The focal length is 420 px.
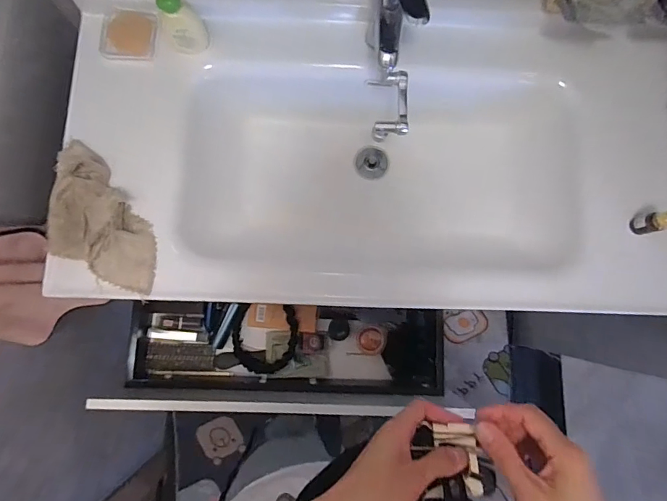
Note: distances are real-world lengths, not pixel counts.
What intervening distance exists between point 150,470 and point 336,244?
0.973 meters

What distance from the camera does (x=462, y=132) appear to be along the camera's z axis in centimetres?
76.8

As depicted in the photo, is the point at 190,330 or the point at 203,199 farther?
the point at 190,330

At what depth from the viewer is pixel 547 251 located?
716 millimetres

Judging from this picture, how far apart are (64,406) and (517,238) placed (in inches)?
36.04

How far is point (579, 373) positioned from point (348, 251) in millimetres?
1201

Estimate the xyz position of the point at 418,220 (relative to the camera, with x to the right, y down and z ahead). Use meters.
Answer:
(0.169, -0.062, 0.823)

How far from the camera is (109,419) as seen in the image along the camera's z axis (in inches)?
38.01

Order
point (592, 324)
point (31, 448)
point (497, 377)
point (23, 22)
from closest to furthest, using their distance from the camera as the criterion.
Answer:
point (23, 22) → point (31, 448) → point (592, 324) → point (497, 377)

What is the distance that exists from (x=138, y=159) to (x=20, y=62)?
22.8 cm

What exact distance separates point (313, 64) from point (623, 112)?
0.519 metres

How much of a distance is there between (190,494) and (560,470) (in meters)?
1.335

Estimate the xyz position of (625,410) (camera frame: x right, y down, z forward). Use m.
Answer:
(0.980, 0.533, 1.442)

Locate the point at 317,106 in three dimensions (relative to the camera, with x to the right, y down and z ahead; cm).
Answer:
(-3.0, -27.4, 77.7)

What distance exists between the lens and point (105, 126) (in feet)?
2.203

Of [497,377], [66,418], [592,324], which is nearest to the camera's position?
[66,418]

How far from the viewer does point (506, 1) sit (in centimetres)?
64.7

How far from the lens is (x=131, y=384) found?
79.0 cm

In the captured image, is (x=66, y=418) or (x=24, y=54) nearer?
(x=24, y=54)

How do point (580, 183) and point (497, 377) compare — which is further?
point (497, 377)

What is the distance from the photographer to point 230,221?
29.77 inches

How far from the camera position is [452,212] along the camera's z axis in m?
0.800

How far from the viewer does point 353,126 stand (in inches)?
31.42
